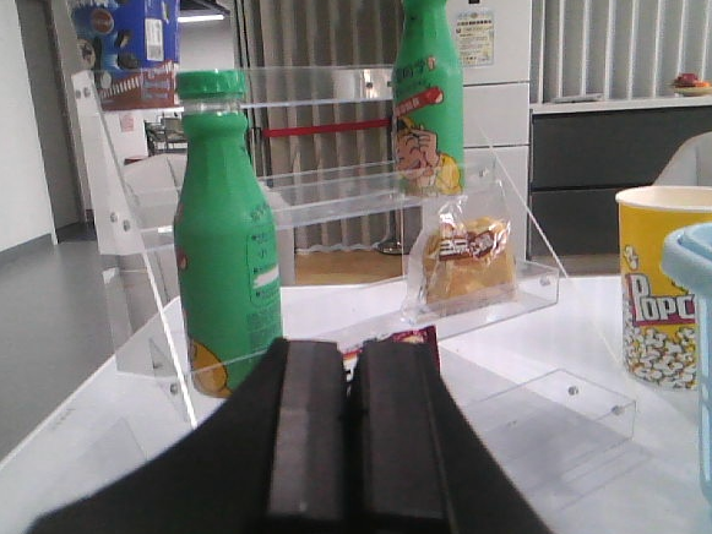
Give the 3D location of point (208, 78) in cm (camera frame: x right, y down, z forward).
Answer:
(-8.4, -10.8, 34.1)

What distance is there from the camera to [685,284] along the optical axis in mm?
352

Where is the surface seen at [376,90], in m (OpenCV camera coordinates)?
(0.020, -0.170, 0.571)

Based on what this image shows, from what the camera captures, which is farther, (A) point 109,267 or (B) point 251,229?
(A) point 109,267

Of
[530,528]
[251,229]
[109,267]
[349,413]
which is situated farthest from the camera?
[109,267]

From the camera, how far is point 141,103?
453 mm

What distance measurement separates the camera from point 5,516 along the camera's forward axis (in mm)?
450

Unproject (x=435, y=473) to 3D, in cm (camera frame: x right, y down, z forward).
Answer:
(1.0, 2.6, 7.8)

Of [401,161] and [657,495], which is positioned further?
[401,161]

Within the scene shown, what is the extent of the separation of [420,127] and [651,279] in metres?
0.254

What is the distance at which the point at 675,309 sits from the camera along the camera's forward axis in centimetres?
55.3

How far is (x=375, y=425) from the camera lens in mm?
87

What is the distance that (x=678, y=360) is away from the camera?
0.569 metres

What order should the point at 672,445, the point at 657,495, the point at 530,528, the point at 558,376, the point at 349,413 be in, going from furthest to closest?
the point at 558,376, the point at 672,445, the point at 657,495, the point at 349,413, the point at 530,528

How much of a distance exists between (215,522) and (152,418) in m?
0.555

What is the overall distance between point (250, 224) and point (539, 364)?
1.310 ft

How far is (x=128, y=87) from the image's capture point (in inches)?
17.57

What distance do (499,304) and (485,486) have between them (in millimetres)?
440

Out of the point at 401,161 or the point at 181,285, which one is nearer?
the point at 181,285

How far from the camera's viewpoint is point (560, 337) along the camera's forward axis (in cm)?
71.3

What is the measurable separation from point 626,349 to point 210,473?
615 millimetres

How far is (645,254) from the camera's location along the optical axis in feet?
1.830

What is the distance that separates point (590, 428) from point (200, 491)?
1.688 feet
